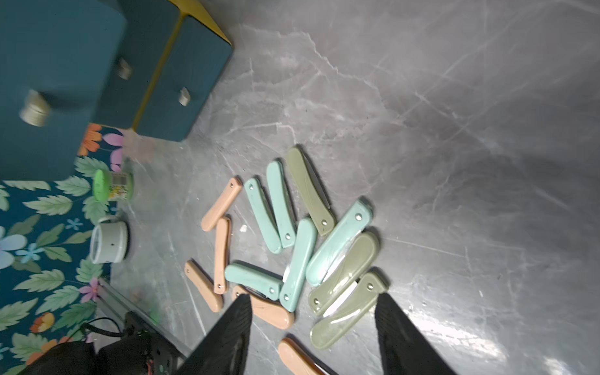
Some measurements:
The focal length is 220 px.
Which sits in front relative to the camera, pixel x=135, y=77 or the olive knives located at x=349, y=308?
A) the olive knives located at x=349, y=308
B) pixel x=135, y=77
A) the olive knives located at x=349, y=308
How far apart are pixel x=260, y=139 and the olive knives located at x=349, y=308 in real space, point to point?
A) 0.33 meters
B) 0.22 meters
B) 0.22 meters
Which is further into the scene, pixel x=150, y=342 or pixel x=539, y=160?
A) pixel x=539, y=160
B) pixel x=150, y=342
B) pixel x=150, y=342
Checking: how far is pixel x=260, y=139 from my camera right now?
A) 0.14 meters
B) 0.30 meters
B) 0.30 meters
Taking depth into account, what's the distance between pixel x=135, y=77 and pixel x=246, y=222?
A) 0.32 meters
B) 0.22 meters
B) 0.22 meters
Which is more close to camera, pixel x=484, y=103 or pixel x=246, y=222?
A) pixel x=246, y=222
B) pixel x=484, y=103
B) pixel x=484, y=103
